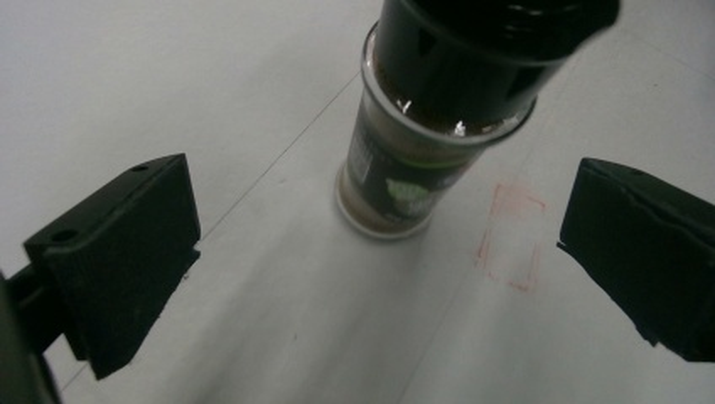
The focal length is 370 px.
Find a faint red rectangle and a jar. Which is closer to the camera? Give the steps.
Faint red rectangle: at (511, 236), depth ≈ 15.8 cm
Jar: at (403, 169), depth ≈ 9.9 cm
Comparison: 9.9 < 15.8
Closer: jar
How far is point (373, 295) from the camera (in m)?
0.14
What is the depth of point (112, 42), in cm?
16.9
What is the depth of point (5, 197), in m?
0.14
